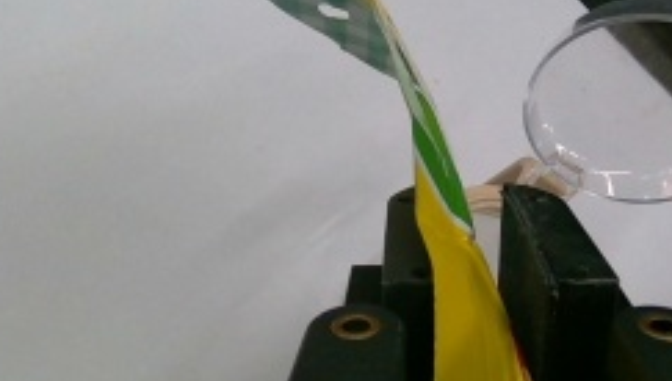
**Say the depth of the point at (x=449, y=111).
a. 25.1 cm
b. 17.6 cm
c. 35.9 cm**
c

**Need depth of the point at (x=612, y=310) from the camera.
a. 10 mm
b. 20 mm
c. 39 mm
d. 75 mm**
d

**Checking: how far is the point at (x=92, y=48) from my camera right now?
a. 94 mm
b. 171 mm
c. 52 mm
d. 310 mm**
d

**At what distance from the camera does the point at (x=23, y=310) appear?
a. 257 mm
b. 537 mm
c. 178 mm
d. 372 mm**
a

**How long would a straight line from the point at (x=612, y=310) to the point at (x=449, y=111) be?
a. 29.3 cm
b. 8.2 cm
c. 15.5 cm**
a

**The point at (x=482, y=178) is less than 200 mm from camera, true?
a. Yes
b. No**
b

